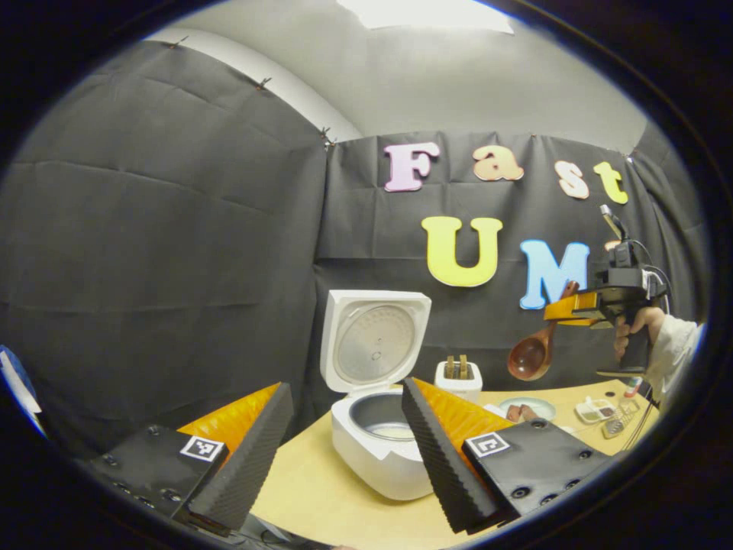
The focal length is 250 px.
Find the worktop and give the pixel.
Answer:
(318, 496)

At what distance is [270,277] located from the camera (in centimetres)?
96.9

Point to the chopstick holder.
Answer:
[459,380]

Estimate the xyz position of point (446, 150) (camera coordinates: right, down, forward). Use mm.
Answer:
(452, -761, 1119)

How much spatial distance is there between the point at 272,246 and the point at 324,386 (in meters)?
0.812

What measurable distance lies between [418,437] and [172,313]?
77.0cm

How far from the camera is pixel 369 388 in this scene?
1.803 feet

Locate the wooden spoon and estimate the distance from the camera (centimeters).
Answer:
(534, 353), 31.0 centimeters

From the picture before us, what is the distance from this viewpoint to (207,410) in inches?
24.07

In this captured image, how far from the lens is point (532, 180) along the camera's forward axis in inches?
36.41

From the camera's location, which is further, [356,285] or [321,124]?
[321,124]

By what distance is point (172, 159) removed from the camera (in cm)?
50.6

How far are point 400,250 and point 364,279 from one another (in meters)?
0.225

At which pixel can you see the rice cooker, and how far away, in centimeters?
(379, 451), 30.5 centimeters

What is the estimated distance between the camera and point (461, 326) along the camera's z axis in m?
0.965

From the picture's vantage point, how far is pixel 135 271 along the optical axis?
443 mm

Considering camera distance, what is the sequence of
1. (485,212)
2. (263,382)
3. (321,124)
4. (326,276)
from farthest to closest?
(321,124) → (326,276) → (485,212) → (263,382)

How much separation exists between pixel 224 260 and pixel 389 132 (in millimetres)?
3262

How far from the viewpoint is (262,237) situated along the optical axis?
92.6 centimetres

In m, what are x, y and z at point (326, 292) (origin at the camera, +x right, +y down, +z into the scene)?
(-0.195, 0.095, 1.173)

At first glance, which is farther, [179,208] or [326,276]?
[326,276]
